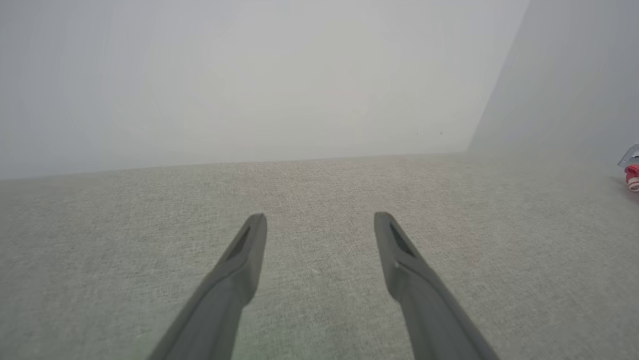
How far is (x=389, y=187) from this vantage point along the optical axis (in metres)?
0.273

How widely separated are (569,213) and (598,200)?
70mm

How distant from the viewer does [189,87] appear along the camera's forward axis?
41.2 cm

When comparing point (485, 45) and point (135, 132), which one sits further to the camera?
point (485, 45)

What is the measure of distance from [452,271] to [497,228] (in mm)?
77

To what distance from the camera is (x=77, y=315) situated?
0.485 feet

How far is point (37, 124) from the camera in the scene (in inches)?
14.73

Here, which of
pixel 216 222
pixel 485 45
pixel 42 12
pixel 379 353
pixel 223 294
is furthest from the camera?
pixel 485 45

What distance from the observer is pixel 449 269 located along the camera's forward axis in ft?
0.624

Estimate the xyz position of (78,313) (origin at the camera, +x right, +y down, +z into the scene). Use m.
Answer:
(-0.135, 0.075, 0.149)

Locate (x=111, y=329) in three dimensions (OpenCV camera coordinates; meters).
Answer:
(-0.111, 0.080, 0.143)

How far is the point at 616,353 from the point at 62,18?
0.608 meters

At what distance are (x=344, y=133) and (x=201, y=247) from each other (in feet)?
1.319

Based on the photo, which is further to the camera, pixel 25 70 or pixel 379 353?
pixel 25 70

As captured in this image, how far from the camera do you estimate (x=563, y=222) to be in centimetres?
24.7

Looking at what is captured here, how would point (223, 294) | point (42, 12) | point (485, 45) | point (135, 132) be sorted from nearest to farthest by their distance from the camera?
point (223, 294)
point (42, 12)
point (135, 132)
point (485, 45)

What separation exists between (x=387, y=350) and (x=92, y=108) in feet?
1.573

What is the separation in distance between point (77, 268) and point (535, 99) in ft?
2.644

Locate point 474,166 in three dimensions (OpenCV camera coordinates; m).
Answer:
(0.188, -0.017, 0.328)

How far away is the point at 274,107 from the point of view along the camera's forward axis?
0.472 meters

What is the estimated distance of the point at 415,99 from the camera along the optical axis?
55.7 centimetres

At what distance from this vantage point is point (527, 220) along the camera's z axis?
0.800 ft

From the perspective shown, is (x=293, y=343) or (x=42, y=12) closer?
(x=293, y=343)
